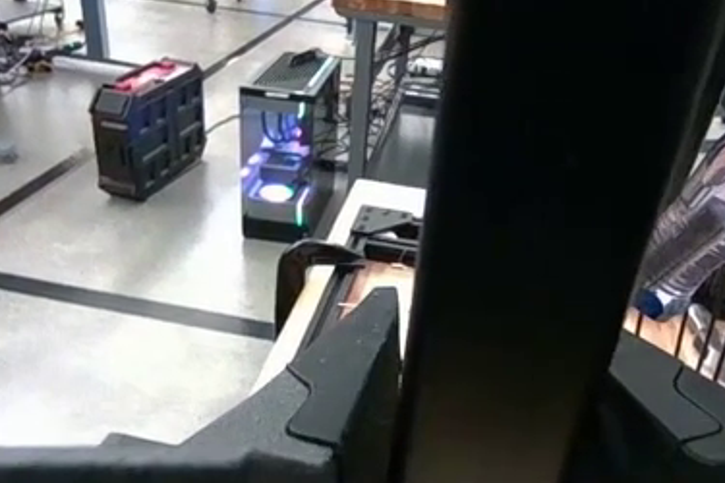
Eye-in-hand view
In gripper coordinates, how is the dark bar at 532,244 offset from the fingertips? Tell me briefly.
Move the gripper 0.1 inches right, 1.2 inches up and 1.4 inches back.

